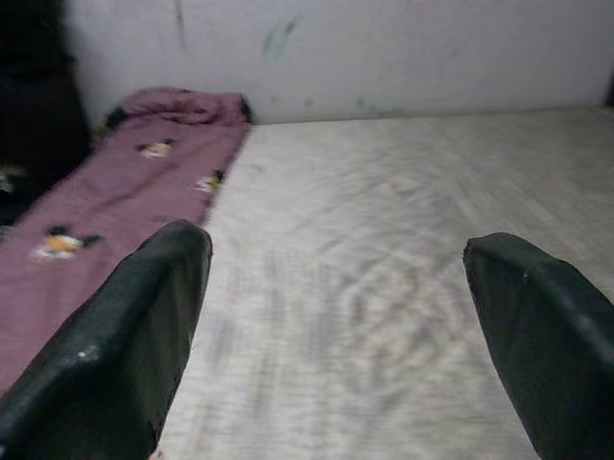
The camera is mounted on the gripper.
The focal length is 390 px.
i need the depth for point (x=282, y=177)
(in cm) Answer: 100.7 cm.
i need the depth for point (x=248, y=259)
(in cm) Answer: 72.6 cm.
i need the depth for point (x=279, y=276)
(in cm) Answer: 67.9 cm.
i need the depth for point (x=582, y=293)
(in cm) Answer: 6.7 cm.
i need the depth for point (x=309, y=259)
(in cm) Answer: 71.6 cm.
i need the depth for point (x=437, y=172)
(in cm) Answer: 98.3 cm.
